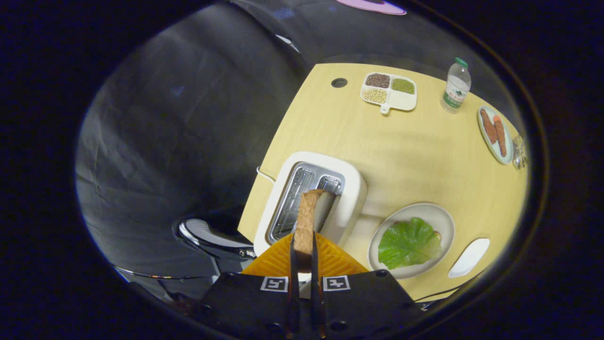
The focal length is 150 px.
- Camera distance of the counter near column 415, row 156, in m?
= 0.295
- Camera distance of point column 346, row 226, in m?
= 0.176
- Camera distance of point column 289, row 129, in m?
= 0.482
